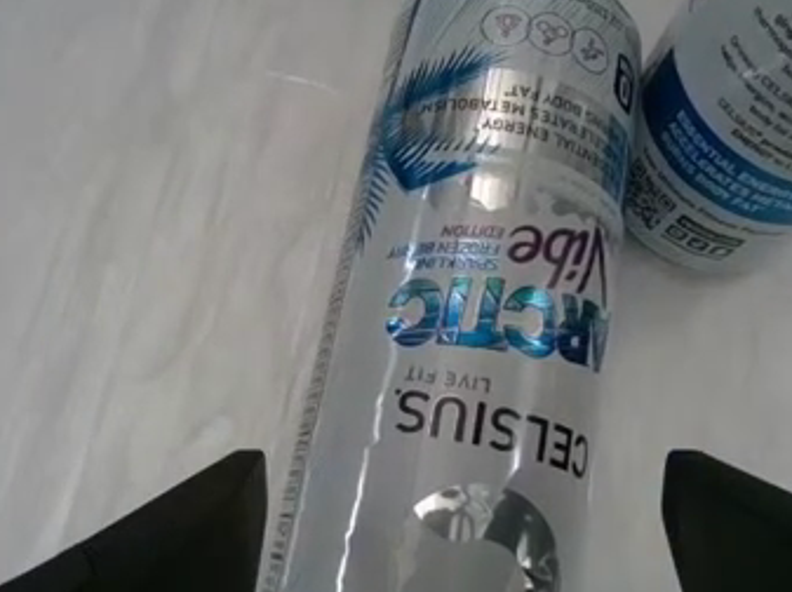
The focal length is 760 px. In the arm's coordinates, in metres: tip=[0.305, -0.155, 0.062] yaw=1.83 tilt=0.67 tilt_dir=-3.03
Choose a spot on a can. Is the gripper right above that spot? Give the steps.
Can: at (433, 501)
Where the gripper would land: (446, 489)
Offset right in the image ≈ -0.002 m
Offset up in the image ≈ -0.003 m
Image right, in the arm's axes = (cos(yaw), sin(yaw)) = (cos(1.83), sin(1.83)) = (-0.256, 0.967)
Image up, in the arm's axes = (-sin(yaw), cos(yaw)) = (-0.967, -0.256)
Move = offset right × image right + offset up × image up = -0.002 × (-0.256, 0.967) + (-0.003) × (-0.967, -0.256) = (0.003, -0.001) m
Goal = tip + move = (0.305, -0.155) + (0.003, -0.001) = (0.308, -0.156) m
Length of the move = √(0.003² + (-0.001)²) = 0.003 m
Lined up (within 0.02 m)? 0.003 < 0.02, so yes
